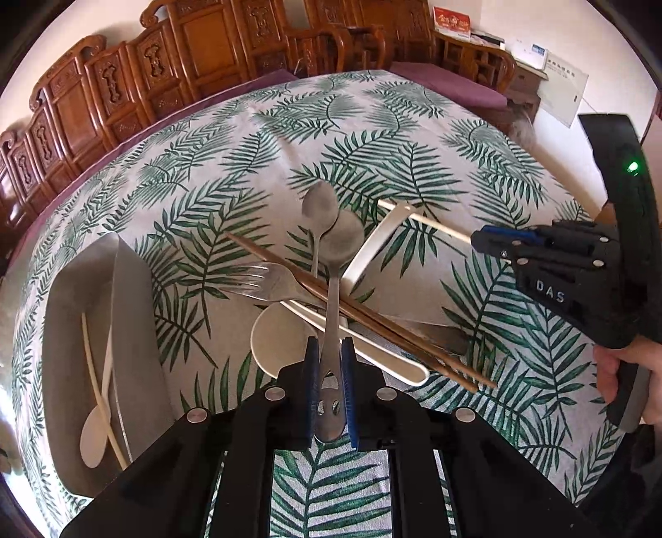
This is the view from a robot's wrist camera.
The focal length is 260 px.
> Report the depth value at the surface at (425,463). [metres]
0.047 m
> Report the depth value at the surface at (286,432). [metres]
0.064 m
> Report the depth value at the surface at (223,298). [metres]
0.179 m
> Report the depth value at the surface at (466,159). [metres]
0.254 m
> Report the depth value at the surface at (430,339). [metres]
0.155 m
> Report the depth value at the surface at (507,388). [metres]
0.132 m
